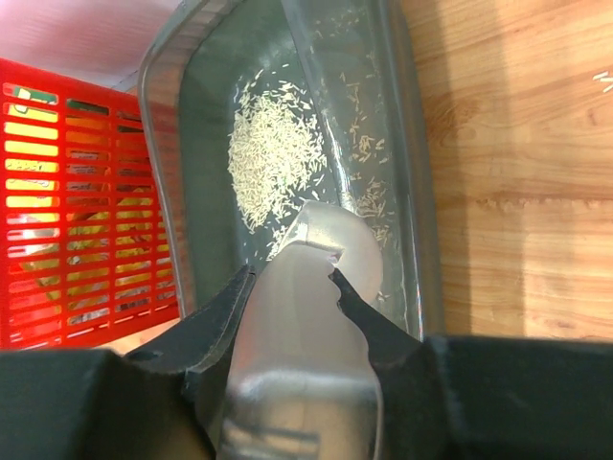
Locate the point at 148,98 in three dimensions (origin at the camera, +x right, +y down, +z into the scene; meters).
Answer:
(-0.144, -0.120, 0.366)

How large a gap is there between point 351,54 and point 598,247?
0.558 feet

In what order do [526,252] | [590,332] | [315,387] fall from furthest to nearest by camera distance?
[526,252] → [590,332] → [315,387]

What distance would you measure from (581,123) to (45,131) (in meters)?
0.415

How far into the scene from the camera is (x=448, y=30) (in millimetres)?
278

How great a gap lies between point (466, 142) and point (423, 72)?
6.1cm

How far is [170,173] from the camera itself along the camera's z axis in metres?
0.386

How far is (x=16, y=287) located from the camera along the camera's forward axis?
36.3 centimetres

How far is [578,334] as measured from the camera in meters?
0.235

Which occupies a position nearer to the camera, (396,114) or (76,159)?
(396,114)

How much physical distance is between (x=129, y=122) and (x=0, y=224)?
163mm

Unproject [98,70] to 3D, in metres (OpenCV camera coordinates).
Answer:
(-0.325, -0.249, 0.620)

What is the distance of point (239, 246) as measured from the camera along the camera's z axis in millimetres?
440

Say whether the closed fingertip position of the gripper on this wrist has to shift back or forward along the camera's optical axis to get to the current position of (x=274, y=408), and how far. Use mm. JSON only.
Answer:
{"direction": "back", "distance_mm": 83}

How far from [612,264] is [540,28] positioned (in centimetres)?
13.8

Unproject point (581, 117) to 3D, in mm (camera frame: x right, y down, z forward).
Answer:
(150, -61, 229)

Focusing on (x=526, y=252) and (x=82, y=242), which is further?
(x=82, y=242)

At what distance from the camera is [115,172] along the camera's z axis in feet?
1.393

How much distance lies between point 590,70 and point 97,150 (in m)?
0.408

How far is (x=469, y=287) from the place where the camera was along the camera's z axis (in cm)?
27.7

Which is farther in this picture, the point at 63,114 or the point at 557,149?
the point at 63,114

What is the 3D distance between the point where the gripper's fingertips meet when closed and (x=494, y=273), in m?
0.176

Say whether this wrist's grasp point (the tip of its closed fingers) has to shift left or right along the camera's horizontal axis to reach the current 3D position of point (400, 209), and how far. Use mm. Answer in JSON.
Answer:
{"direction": "right", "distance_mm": 66}

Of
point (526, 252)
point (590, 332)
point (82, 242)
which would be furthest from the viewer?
point (82, 242)

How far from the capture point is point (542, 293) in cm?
24.7

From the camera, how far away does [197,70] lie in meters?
0.389

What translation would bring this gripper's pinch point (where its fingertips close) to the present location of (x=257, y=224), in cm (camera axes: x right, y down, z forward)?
(-3.9, -2.3, 27.9)
